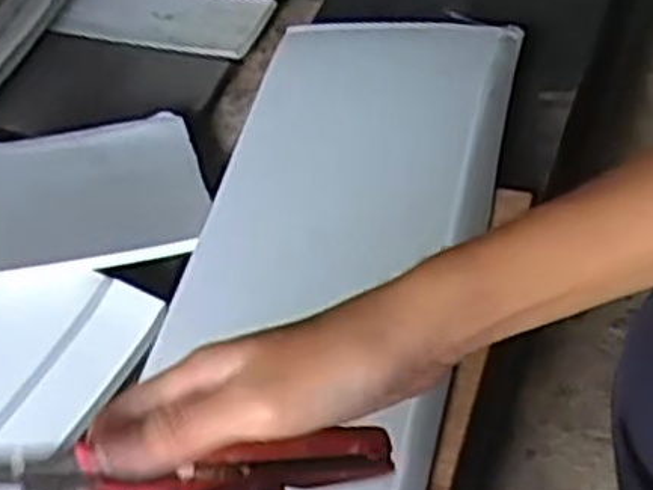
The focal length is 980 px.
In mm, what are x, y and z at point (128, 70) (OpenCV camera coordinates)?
(-194, -172, 1055)

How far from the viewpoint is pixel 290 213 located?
0.841 metres

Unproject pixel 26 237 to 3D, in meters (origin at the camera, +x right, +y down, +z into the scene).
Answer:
(-0.232, -0.003, 0.819)

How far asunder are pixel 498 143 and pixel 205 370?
1.538 ft

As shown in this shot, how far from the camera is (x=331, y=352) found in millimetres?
318

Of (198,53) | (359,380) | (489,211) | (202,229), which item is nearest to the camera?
(359,380)

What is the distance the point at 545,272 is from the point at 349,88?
1.700ft

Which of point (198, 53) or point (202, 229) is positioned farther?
point (198, 53)

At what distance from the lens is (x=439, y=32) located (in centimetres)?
85.2

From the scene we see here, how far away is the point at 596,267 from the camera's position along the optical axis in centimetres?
33.4

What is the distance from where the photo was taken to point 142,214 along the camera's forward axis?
0.856m

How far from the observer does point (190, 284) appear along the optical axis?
84.4cm

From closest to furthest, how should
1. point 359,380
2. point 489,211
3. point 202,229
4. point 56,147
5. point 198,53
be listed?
point 359,380
point 489,211
point 202,229
point 56,147
point 198,53

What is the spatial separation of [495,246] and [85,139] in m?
0.669

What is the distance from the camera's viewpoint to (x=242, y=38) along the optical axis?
102.6 cm

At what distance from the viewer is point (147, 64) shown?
1051 mm

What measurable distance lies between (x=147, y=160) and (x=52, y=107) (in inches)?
6.95

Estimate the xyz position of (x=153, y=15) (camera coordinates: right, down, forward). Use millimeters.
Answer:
(-172, -231, 1073)

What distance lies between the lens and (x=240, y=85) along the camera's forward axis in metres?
1.004

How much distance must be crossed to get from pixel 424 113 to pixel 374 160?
5.7cm

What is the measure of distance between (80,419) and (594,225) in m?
0.553

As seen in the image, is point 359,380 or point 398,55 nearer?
point 359,380

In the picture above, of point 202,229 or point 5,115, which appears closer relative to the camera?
point 202,229
